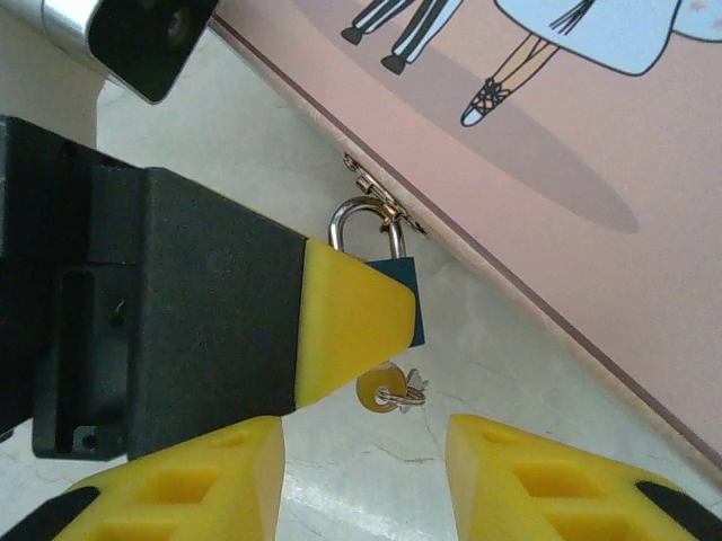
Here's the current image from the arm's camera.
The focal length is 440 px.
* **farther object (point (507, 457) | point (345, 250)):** point (345, 250)
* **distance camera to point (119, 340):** 0.093 m
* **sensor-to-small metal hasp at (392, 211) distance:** 0.117 m
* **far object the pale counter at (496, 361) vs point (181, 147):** point (181, 147)
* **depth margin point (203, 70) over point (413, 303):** 0.134 m
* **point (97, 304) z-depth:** 0.090 m
